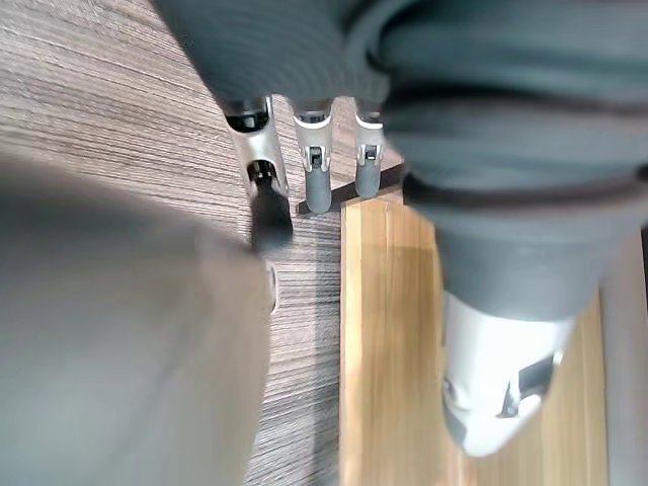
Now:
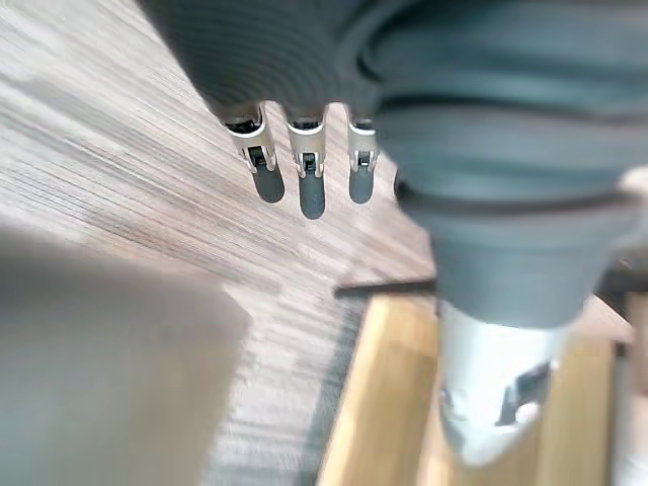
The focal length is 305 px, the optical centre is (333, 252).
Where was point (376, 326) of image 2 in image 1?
[356, 232]
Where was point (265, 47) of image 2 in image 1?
on the gripper
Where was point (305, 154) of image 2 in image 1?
moved
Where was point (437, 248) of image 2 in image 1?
on the gripper
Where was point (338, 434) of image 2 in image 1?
[347, 348]
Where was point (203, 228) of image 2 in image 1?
[106, 173]
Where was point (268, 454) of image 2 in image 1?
[283, 387]
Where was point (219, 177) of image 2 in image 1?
[98, 96]
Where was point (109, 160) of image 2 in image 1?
out of view
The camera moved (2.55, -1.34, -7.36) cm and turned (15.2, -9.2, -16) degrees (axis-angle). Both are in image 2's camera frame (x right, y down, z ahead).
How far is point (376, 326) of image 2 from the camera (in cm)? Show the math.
In image 1: (356, 232)
Lens distortion: small
Without the rotation = (356, 232) rotated by (-15.2, 9.2, 16) degrees = (400, 328)
Parallax in x = 400 - 376 = 24 px
Pixels from centre = 400 - 333 = 67 px
Depth = (focal length × move right - pixels from centre × move ahead) / parallax = (305 × 2.55 - 67 × (-7.36)) / 24 = (777.75 - (-493.12)) / 24 = 1270.87 / 24 = 53.0 cm
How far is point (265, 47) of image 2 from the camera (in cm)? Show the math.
In image 1: it moves with the camera, so can't triangulate
Depth by eye ≈ 6.7 cm
